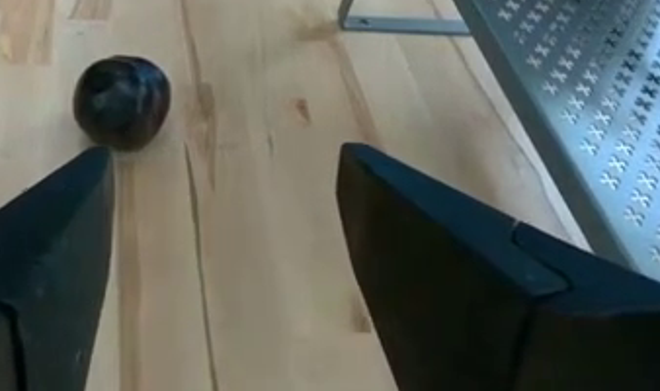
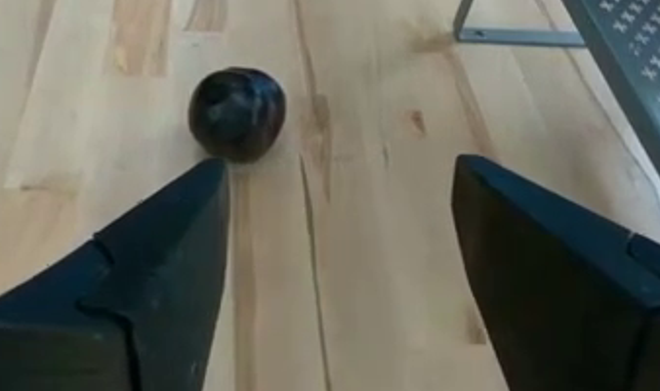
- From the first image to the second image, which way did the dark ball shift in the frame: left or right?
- right
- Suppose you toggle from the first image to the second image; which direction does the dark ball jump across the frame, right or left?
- right
